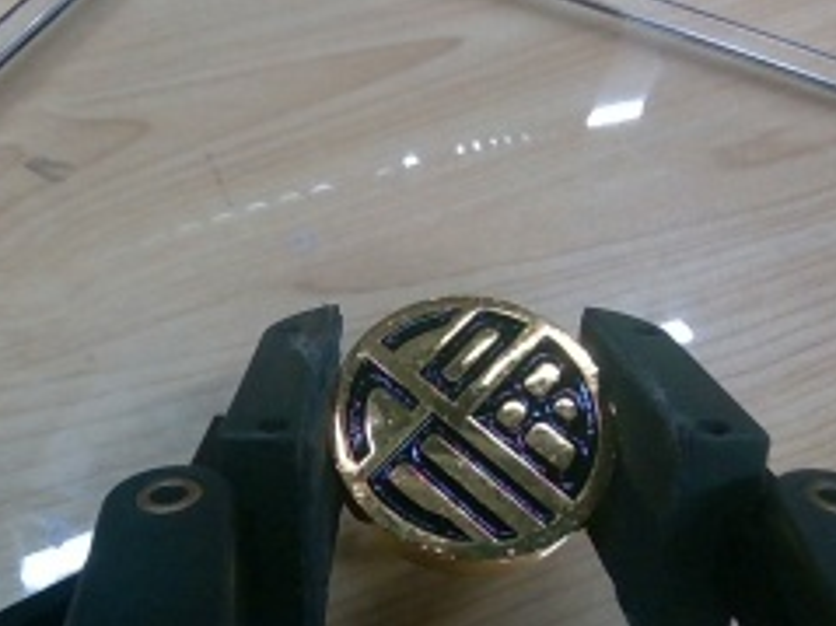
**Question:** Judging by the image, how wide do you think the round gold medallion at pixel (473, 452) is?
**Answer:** 2.9 centimetres or so.

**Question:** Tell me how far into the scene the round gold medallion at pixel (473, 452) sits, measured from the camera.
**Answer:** Maybe 8.0 centimetres.

